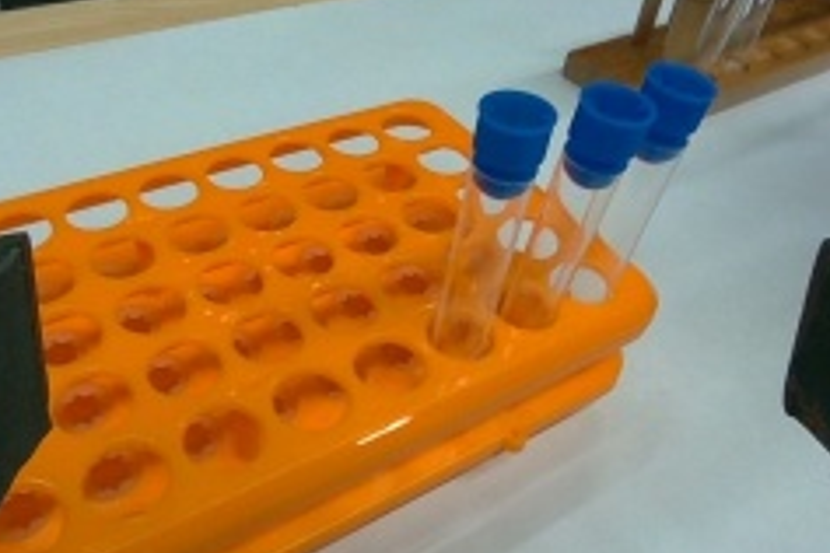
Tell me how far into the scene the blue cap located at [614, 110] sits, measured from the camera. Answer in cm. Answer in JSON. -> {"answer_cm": 16.5}
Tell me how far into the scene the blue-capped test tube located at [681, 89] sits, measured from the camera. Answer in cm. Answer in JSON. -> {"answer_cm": 17.2}
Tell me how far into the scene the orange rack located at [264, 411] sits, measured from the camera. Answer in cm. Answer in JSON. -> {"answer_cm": 17.6}
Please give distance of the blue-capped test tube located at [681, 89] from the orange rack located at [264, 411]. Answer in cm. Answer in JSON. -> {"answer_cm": 12.0}
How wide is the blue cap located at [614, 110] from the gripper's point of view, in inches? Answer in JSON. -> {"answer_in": 0.6}
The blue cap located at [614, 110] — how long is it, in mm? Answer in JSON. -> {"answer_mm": 23}
